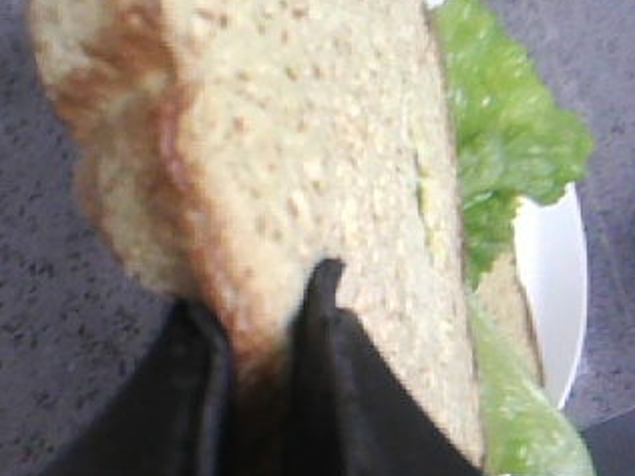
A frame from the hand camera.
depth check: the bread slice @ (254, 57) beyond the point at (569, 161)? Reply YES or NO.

NO.

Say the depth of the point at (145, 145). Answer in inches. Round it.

4 in.

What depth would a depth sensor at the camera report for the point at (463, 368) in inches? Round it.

7 in.

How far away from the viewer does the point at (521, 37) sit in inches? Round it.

17 in.

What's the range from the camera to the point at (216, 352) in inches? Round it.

4 in.

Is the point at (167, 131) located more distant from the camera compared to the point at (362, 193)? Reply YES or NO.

NO.

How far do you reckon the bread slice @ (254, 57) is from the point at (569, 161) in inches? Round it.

9 in.

